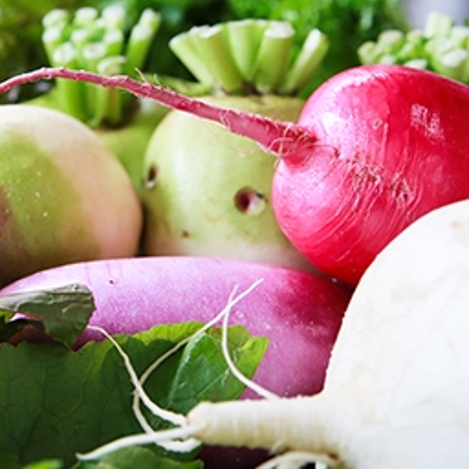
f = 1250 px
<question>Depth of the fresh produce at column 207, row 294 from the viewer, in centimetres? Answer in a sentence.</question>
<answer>The fresh produce at column 207, row 294 appears at a camera distance of 38.8 cm.</answer>
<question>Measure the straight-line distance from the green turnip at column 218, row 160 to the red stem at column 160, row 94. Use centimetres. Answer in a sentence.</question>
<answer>In the real scene, the green turnip at column 218, row 160 and the red stem at column 160, row 94 are separated by 5.5 cm, point to point.</answer>
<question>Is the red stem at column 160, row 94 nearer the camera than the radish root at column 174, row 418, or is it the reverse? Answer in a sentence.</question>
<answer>Between the red stem at column 160, row 94 and the radish root at column 174, row 418, the one more in the foreground is the radish root.</answer>
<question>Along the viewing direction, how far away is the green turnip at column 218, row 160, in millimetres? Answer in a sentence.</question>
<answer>Measured from the camera, the green turnip at column 218, row 160 is 428 mm away.</answer>
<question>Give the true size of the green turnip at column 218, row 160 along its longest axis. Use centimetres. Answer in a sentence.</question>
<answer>End to end, the green turnip at column 218, row 160 spans about 8.5 cm.</answer>
